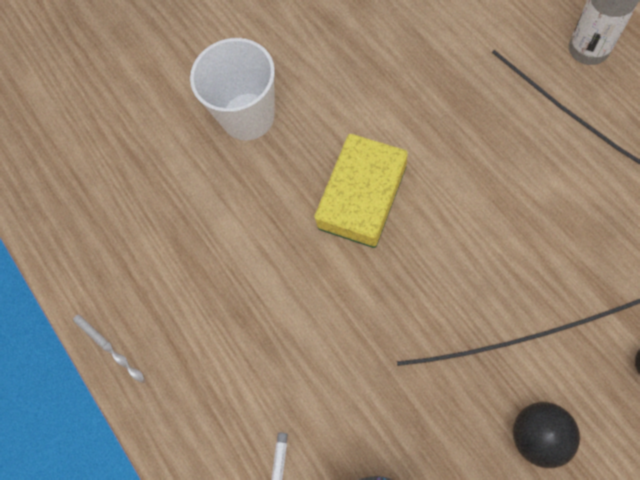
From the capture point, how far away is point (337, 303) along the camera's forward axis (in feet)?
2.180

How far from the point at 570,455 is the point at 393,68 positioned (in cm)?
44.4

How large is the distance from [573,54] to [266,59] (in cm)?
34.2

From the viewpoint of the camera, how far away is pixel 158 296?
684 mm

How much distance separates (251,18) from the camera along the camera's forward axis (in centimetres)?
79.1

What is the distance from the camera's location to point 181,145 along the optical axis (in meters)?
0.741

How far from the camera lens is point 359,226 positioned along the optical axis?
652mm

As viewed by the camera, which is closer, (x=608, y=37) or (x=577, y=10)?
(x=608, y=37)

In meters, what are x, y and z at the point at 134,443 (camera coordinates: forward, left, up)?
(0.636, 0.180, -0.197)

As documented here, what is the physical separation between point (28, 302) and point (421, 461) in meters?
1.261

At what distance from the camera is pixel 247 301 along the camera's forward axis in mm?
674

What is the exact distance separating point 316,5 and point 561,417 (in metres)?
0.533

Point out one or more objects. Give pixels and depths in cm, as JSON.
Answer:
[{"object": "sponge", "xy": [361, 190], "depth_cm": 66.4}, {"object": "cup", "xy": [236, 86], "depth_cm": 73.7}]

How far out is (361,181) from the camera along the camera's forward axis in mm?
668

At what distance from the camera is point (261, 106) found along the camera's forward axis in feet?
2.197

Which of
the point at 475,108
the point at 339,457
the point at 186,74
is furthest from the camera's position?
the point at 186,74

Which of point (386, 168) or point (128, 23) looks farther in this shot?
point (128, 23)

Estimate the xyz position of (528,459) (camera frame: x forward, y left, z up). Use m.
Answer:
(0.569, -0.181, -0.190)
